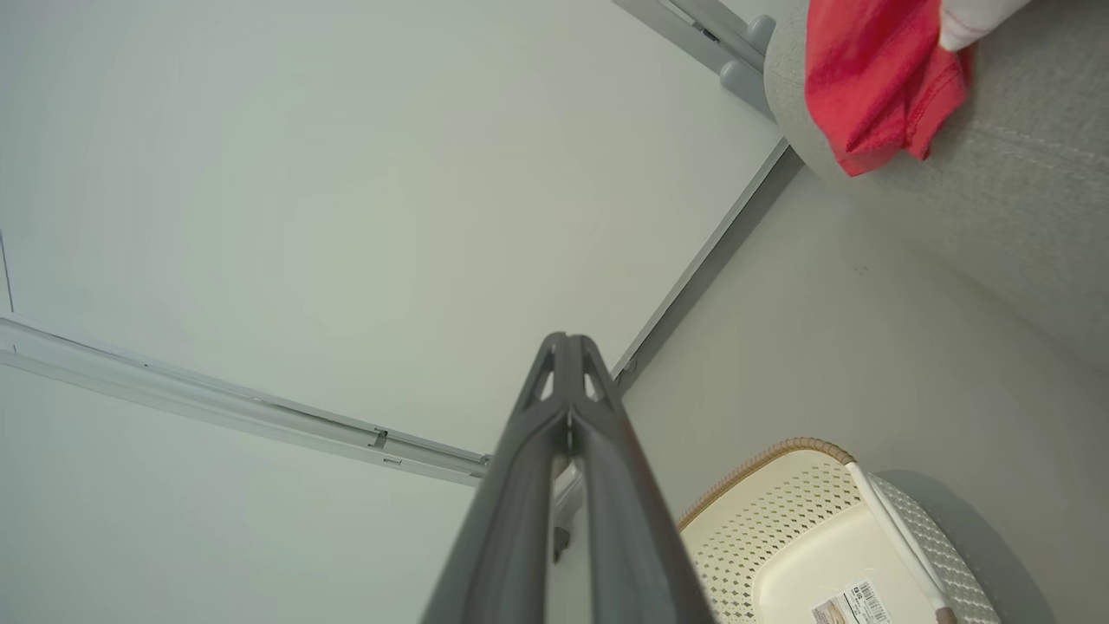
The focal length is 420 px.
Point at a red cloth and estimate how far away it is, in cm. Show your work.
Pixel: (887, 81)
Edges: (805, 87), (967, 87)
Span in the image = 967 - 805 = 162 px
Real span ≈ 8.1 cm
Depth = focal length * real span / span in the image = 420 * 8.1 / 162 = 21.0 cm
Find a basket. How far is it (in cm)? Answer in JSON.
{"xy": [818, 549], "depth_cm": 48.7}
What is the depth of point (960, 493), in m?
0.394
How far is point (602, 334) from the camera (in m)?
0.906
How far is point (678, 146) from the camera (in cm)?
70.8
